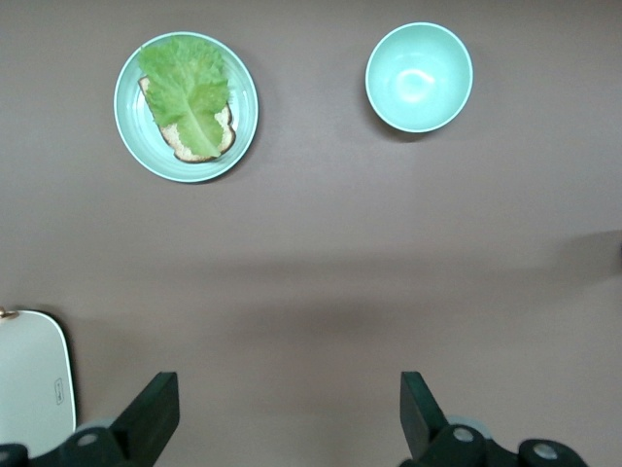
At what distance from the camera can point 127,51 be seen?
0.532m

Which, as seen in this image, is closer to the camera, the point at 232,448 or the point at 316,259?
the point at 316,259

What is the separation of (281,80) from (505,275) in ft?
1.445

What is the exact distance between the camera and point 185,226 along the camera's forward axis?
22.28 inches

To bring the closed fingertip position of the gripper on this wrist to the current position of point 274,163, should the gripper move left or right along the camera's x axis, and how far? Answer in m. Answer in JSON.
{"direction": "left", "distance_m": 0.047}

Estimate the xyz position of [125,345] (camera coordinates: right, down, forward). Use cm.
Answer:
(-29.9, 17.2, 59.5)

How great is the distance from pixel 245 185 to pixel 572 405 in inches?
24.43

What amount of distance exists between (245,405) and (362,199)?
376mm

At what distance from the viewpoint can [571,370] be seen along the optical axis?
0.588 m

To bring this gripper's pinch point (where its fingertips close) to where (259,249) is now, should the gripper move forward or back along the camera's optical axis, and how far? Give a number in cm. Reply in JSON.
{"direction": "forward", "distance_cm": 40.5}

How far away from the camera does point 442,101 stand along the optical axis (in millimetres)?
508

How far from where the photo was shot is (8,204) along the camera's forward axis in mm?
565

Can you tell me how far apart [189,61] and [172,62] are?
0.022 metres

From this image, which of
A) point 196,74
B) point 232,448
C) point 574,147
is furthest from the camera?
point 232,448

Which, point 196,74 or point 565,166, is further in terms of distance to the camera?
point 565,166

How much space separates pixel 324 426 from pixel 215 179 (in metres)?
0.428

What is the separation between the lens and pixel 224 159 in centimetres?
54.1

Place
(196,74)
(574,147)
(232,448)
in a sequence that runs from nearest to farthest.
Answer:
(196,74), (574,147), (232,448)

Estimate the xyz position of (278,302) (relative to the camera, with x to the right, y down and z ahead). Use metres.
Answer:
(-0.055, 0.099, 0.580)

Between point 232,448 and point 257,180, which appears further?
point 232,448

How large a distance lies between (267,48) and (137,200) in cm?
29.3

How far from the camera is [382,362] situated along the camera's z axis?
1.939ft

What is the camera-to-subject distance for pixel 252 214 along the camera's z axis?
1.843 ft

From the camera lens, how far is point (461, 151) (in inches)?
21.38

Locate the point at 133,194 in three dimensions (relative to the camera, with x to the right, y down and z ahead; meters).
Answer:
(-0.270, -0.065, 0.560)

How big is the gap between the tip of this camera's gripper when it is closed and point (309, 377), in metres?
0.461

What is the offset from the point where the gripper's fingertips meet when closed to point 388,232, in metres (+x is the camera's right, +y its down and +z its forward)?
(0.121, -0.071, 0.397)
